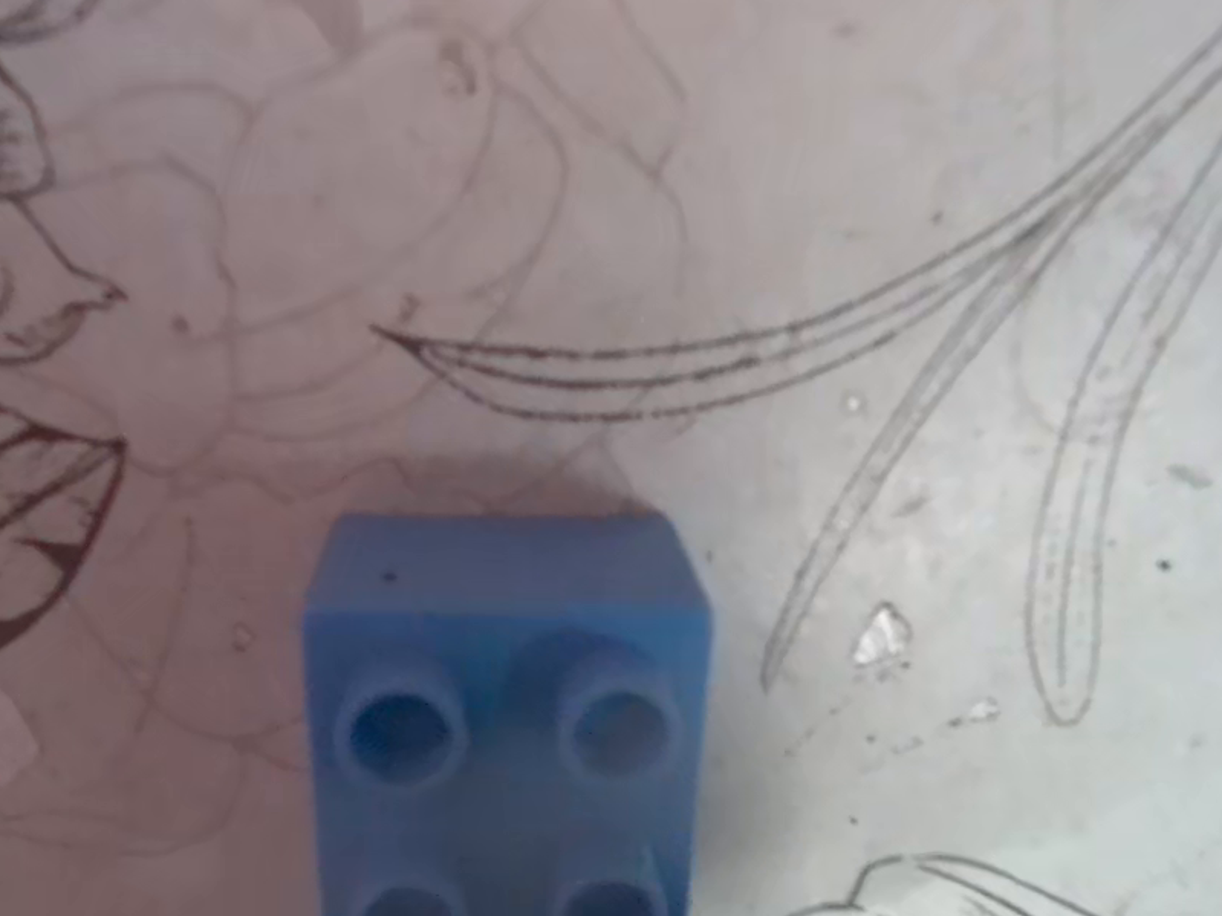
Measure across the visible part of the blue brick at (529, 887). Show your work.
Real size ≈ 3.0 cm
Opposite edges: (320, 887), (687, 887)
Size in pixels = 687 - 320 = 367 px
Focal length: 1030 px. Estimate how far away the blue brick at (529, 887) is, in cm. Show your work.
Distance from the camera = focal length × real size / size in pixels = 1030 × 3.0 / 367 = 8.4 cm
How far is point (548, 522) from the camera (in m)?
0.095
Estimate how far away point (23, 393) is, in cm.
8.8
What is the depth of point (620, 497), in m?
0.096
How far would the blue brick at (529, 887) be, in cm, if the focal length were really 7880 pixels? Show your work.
Distance from the camera = focal length × real size / size in pixels = 7880 × 3.0 / 367 = 64.4 cm
